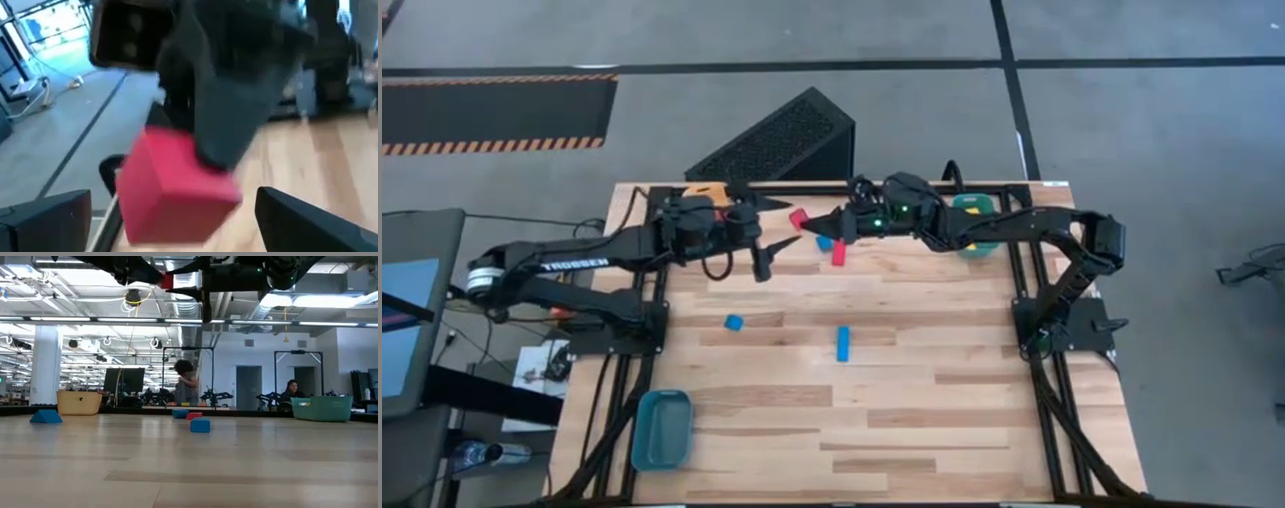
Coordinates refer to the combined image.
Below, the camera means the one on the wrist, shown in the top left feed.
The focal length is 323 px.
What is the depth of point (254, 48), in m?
0.142
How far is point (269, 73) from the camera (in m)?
0.133
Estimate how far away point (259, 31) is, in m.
0.138
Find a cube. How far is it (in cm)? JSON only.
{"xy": [176, 189], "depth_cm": 9.5}
